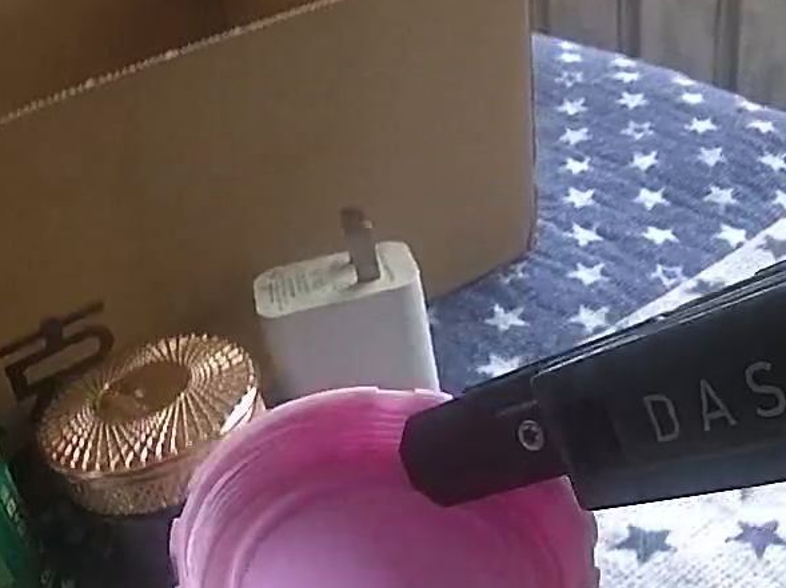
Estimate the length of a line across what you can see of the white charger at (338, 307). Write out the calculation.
Real size ≈ 4.1 cm
Opposite edges: (258, 319), (423, 295)
Apparent size = √((423 - 258)² + (319 - 295)²) = 167 px
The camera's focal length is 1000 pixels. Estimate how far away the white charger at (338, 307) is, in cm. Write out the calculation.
Depth = focal length × real size / apparent size = 1000 × 4.1 / 167 = 24.6 cm
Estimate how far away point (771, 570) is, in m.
0.216
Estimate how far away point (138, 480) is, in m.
0.214
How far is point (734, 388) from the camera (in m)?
0.093
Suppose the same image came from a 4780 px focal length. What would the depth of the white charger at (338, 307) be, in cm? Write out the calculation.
Depth = focal length × real size / apparent size = 4780 × 4.1 / 167 = 117.4 cm
